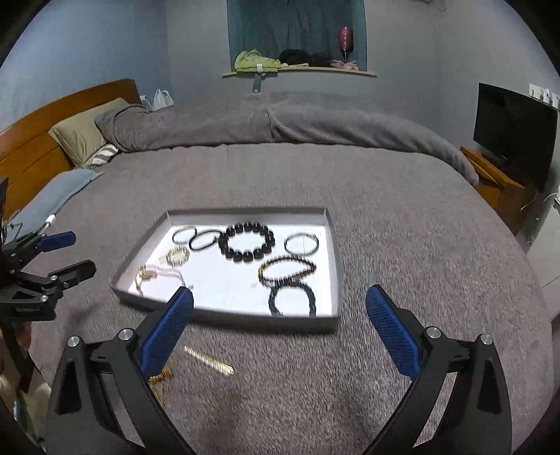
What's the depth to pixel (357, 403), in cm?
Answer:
14.6 cm
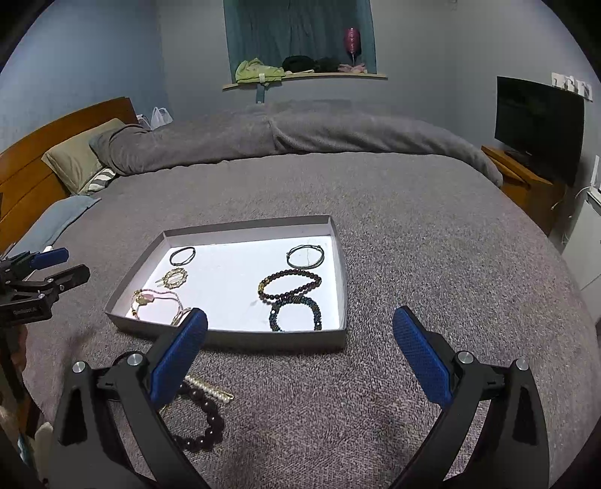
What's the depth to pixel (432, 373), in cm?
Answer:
6.5 cm
